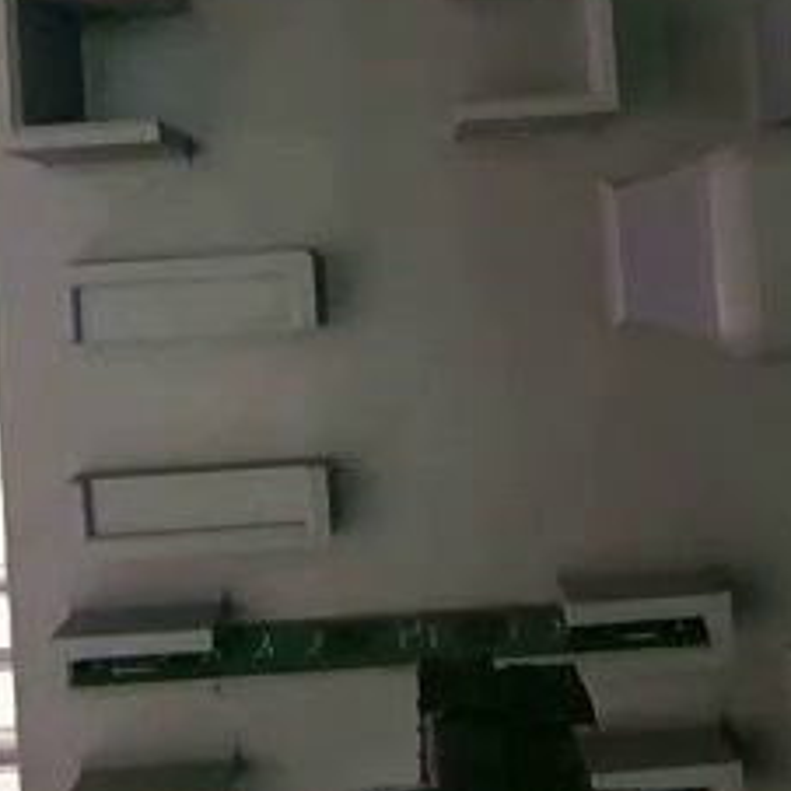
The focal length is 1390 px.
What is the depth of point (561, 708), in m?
0.15
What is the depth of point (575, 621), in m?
0.29
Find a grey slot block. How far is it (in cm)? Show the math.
Position in the image: (232, 295)
Opposite edges: (66, 306), (321, 292)
Size in the image = sqrt((321 - 66)**2 + (306 - 292)**2) = 255 px
Real size ~ 5.7 cm
Depth = focal length * real size / size in the image = 1390 * 5.7 / 255 = 31.1 cm
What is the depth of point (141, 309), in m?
0.31
